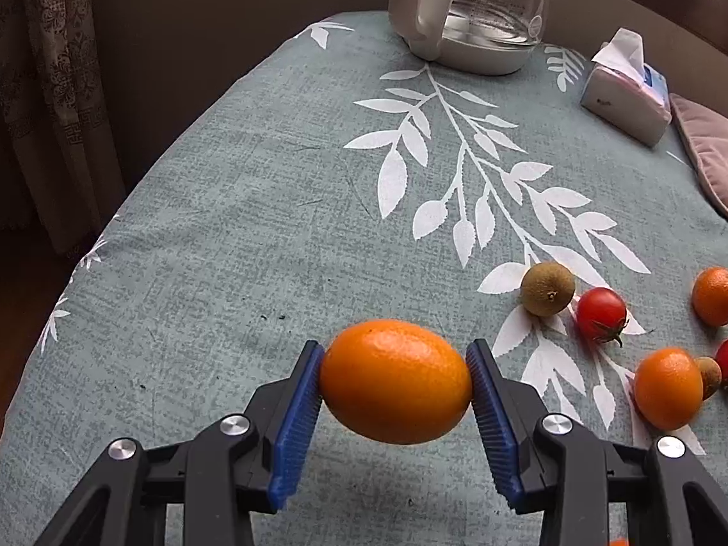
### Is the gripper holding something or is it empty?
The gripper is holding an orange fruit between its two fingers.

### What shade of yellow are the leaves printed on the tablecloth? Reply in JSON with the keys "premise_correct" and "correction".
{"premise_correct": false, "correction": "The leaves printed on the tablecloth are white, not yellow."}

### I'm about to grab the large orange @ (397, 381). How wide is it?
0.042 metres

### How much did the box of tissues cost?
The photo doesn't show what the tissues cost, so I can't tell.

